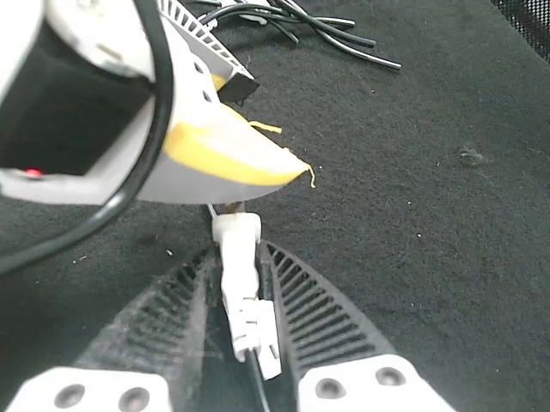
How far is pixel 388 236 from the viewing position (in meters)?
0.24

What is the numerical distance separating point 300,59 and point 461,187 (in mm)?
145

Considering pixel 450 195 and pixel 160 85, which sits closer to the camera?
pixel 160 85

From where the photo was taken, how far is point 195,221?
212mm

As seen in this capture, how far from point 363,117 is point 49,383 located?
249mm

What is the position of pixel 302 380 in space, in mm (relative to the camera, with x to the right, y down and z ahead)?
(6, 35, 75)

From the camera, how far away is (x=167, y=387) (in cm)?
7.3

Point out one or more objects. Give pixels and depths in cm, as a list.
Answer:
- small white two-prong plug (242, 287): 11.7 cm

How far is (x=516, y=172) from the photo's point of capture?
0.957 ft

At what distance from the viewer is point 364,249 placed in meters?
0.23

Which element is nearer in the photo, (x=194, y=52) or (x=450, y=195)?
(x=194, y=52)

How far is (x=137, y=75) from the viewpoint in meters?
0.08

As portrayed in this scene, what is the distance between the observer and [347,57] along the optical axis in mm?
301

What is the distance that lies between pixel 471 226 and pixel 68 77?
0.837ft

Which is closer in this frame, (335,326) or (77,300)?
(335,326)

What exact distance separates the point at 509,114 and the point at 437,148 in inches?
3.61

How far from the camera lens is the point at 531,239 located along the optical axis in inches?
10.50

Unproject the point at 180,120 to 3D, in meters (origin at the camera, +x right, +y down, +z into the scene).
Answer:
(-0.020, -0.018, 0.088)
